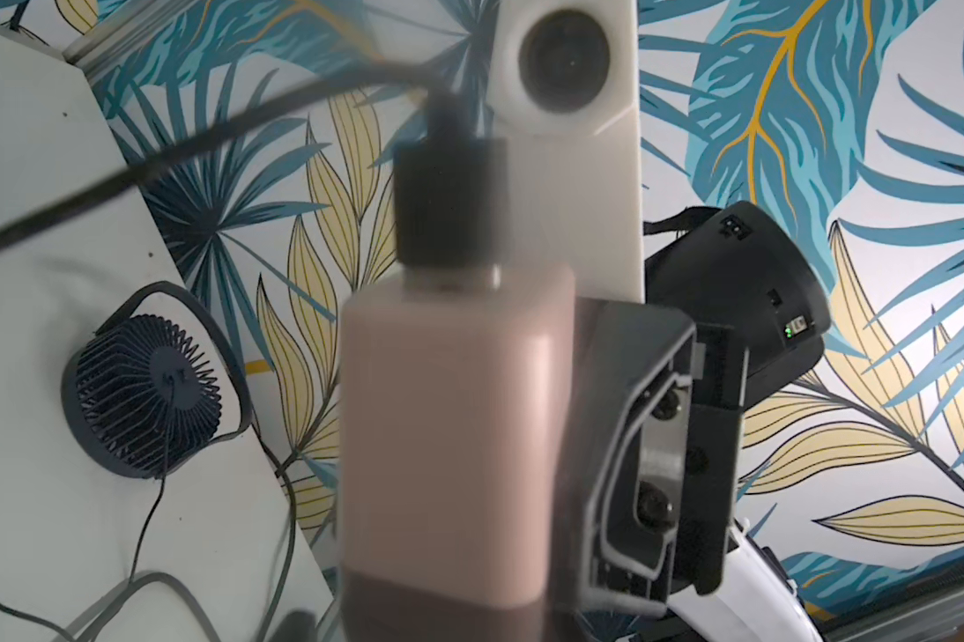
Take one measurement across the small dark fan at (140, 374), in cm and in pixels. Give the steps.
Physical span ≈ 13.5 cm
Edge pixels: (110, 319), (187, 459)
Span in the image = √((187 - 110)² + (459 - 319)²) = 160 px
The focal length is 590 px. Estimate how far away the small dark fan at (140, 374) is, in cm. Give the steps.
Distance from the camera = focal length · physical span / span in the image = 590 · 13.5 / 160 = 49.8 cm
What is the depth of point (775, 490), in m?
0.67
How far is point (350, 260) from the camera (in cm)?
75.2
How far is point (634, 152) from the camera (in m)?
0.15
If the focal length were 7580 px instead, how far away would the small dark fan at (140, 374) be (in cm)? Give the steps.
Distance from the camera = focal length · physical span / span in the image = 7580 · 13.5 / 160 = 639.6 cm
